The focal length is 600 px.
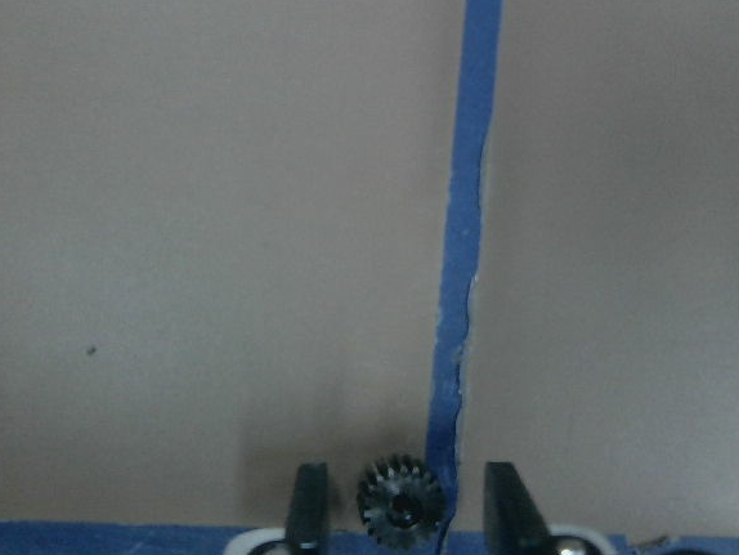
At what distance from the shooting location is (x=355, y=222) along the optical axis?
164 millimetres

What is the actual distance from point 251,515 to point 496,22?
151 mm

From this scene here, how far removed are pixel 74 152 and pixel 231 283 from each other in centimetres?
5.2

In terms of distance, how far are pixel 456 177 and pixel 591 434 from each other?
0.281ft

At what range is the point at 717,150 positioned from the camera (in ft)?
0.575

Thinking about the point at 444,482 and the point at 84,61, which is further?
the point at 444,482

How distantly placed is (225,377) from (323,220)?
50mm

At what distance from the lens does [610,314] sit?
0.575ft

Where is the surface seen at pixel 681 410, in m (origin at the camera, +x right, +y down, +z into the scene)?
(0.094, 0.040, 0.180)

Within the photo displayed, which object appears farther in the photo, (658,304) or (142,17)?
(658,304)

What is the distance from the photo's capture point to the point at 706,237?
0.177 metres

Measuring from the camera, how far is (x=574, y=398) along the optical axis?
0.176m

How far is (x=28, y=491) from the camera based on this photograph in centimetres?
15.8

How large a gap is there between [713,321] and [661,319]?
0.056 feet

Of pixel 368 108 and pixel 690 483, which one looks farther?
pixel 690 483

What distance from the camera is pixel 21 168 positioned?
0.499ft

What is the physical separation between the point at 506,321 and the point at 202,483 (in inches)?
3.76

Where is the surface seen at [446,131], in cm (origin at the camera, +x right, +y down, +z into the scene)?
(2.1, -4.0, 16.5)

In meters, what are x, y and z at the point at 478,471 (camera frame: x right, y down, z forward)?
(0.031, 0.056, 0.174)

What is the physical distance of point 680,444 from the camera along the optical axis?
0.595 ft

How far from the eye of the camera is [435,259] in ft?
0.549
